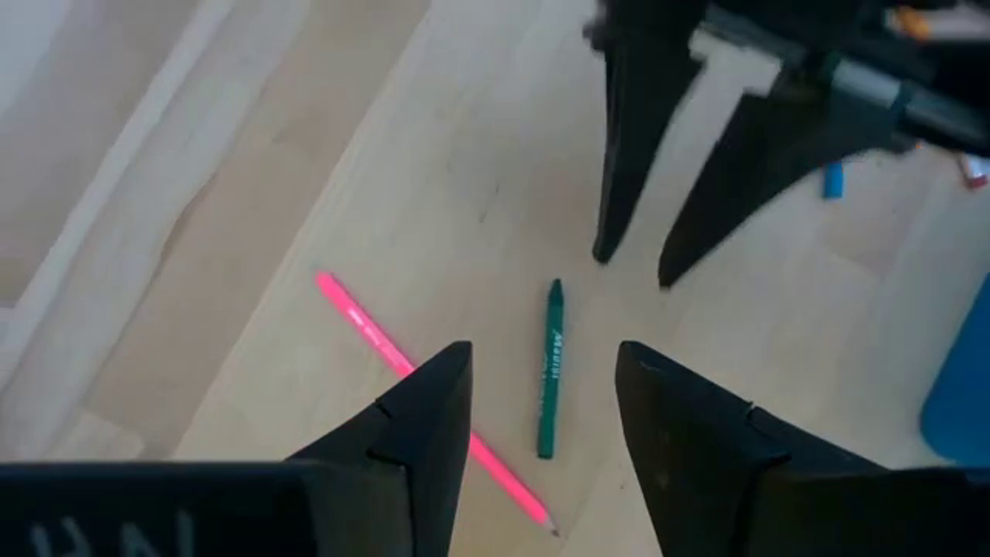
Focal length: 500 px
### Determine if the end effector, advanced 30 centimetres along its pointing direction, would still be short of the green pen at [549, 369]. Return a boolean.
False

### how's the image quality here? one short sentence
It's a bit soft, and the dark tool at the upper right is blurry.

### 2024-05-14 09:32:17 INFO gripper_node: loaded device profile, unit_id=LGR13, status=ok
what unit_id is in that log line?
unit_id is LGR13

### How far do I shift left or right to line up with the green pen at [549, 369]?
Right: 1.4 centimetres

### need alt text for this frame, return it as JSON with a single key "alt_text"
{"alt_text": "Pink pencil and green crayon on a light wooden surface, seen between black gripper jaws"}

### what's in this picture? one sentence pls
A wrist or gripper camera looks down at a pink pencil and a dark green crayon on a pale wooden surface, with black gripper jaws at the bottom edge and another dark gripper-like tool at the upper right.

